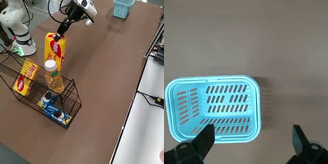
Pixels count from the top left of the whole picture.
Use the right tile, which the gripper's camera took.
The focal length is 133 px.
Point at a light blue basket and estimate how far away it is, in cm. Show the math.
Position in the image: (213, 79)
Endpoints: (166, 112), (259, 107)
Span in pixels = sqrt((259 - 166)**2 + (112 - 107)**2) = 93 px
Actual span ~ 32.4 cm
Depth = focal length * actual span / span in pixels = 133 * 32.4 / 93 = 46.3 cm
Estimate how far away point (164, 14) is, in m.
0.590
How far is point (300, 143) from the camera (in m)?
0.108
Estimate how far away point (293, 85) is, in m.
0.616
